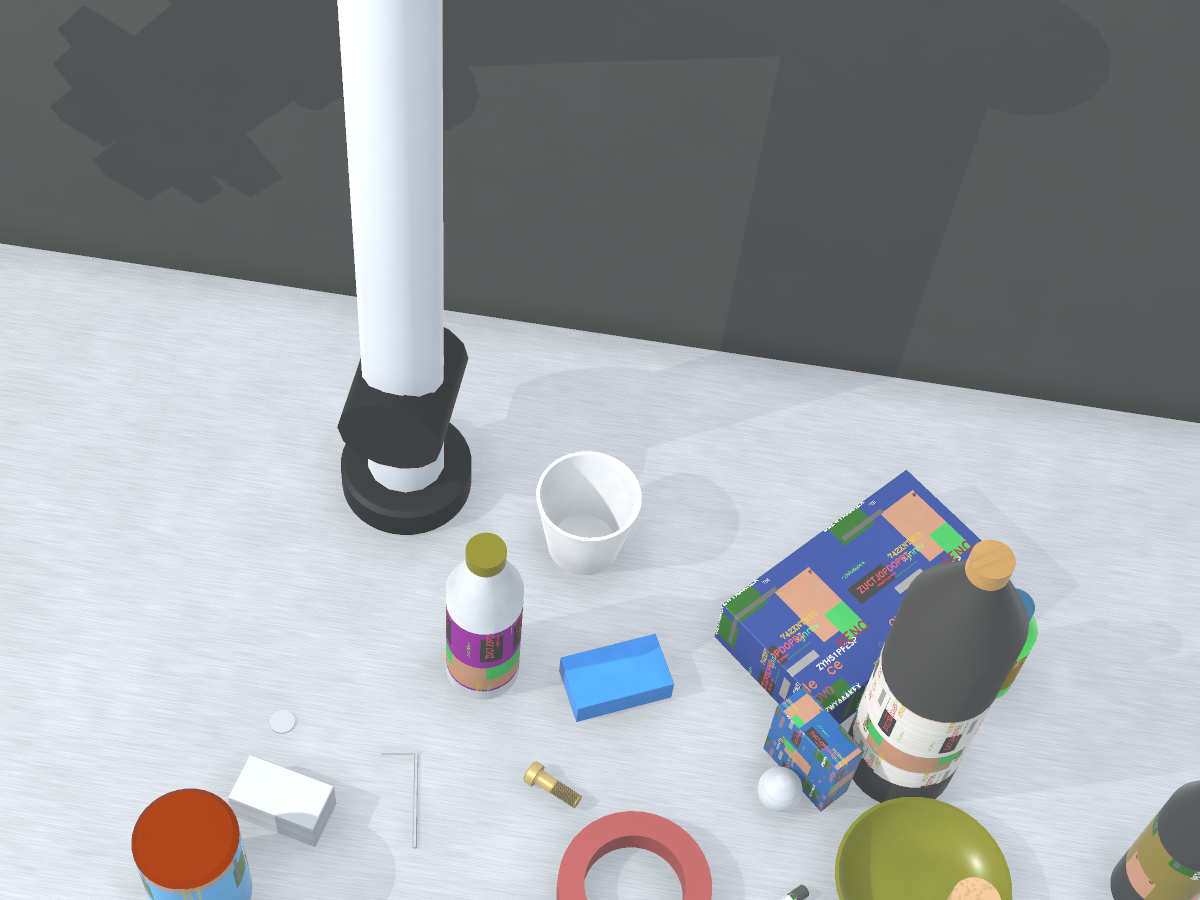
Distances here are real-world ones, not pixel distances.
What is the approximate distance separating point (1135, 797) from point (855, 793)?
0.736ft

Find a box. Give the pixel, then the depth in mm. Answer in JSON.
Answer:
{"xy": [813, 748], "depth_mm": 1403}

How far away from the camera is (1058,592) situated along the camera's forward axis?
1579mm

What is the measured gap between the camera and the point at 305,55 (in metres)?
1.457

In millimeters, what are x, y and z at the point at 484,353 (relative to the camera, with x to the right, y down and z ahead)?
(-104, -87, 1677)

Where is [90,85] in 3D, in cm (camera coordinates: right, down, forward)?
(-41.4, -29.6, 151.9)

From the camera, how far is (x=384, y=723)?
1.471m

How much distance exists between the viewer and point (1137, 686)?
1.534m

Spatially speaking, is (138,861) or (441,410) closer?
(138,861)

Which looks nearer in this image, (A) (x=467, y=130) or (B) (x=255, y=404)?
(A) (x=467, y=130)

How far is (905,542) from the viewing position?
1530 millimetres

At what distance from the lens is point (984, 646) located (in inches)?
49.50

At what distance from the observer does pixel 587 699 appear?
1.467 metres

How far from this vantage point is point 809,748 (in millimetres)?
1409

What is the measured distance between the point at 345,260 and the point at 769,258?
1.242ft

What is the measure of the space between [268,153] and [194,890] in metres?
0.615

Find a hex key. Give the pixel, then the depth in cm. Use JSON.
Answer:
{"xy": [415, 788], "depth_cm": 143.9}

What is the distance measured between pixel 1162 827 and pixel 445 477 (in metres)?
0.628

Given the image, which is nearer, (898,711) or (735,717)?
(898,711)
